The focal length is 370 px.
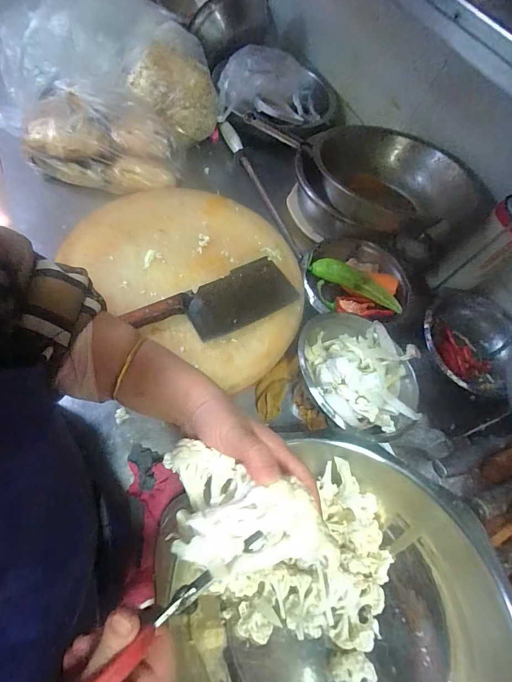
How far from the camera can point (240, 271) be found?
0.62m

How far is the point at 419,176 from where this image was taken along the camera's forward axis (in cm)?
71.5

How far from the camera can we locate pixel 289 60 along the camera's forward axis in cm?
79.5

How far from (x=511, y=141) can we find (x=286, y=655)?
84.4 centimetres

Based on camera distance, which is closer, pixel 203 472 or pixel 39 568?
pixel 39 568

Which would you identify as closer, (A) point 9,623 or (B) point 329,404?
(A) point 9,623

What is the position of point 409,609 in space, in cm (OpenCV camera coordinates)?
(17.9, 32.0, 48.4)

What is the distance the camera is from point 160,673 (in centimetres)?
26.7

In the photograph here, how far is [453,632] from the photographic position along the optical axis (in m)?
0.46

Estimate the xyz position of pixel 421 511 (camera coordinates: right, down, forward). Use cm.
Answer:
(23.6, 24.5, 58.4)

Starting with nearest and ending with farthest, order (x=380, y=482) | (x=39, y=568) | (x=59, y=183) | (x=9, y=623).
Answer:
(x=9, y=623) → (x=39, y=568) → (x=380, y=482) → (x=59, y=183)

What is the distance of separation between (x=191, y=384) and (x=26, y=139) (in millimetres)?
600

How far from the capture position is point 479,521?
47.8cm

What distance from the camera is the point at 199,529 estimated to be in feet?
0.88

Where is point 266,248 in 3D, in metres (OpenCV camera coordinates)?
(0.012, -0.169, 0.649)

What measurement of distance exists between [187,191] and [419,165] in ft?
1.45

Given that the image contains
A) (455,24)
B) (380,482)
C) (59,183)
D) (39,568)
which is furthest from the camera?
(59,183)

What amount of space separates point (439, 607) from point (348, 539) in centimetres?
11.8

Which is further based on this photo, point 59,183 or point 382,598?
point 59,183

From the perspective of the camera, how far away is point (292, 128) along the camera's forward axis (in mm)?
827

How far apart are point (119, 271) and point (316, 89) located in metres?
0.69

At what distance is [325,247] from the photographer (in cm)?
71.2

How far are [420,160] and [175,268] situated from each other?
0.51m
